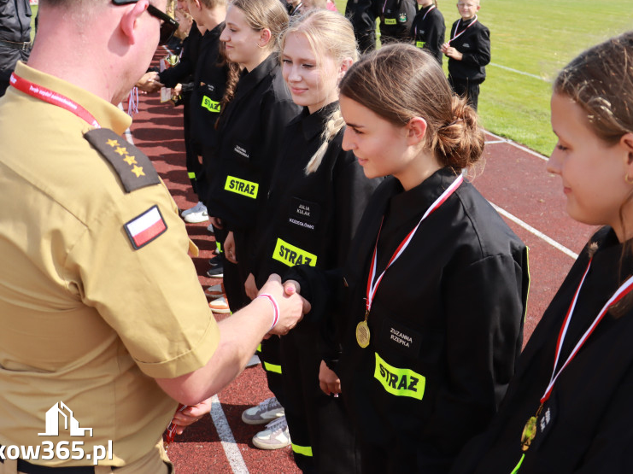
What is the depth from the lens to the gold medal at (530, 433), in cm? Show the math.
Opposite edges: (532, 416), (524, 451)
True size across the view ~ 8.6 cm
Size in the image = sqrt((532 - 524)**2 + (451 - 416)**2) = 36 px
Focal length ~ 610 px
Depth = focal length * true size / size in the image = 610 * 8.6 / 36 = 145.7 cm
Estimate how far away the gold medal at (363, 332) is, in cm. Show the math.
Opposite edges: (360, 321), (366, 347)
True size across the view ~ 9.9 cm
Size in the image = sqrt((366 - 360)**2 + (347 - 321)**2) = 27 px
Depth = focal length * true size / size in the image = 610 * 9.9 / 27 = 223.7 cm
